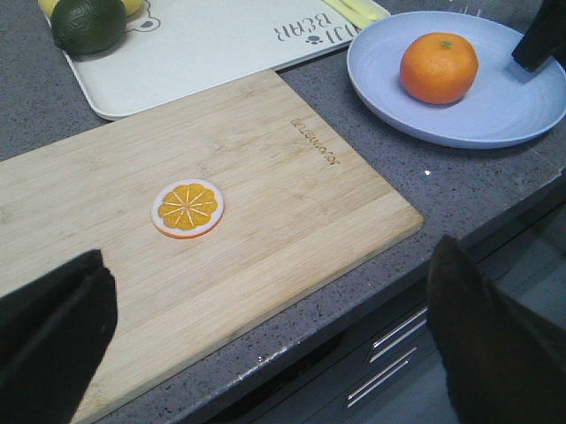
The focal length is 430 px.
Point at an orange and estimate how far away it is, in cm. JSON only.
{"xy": [439, 62], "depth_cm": 41.3}
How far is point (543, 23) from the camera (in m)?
0.442
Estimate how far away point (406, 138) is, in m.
0.426
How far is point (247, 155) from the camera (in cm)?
38.9
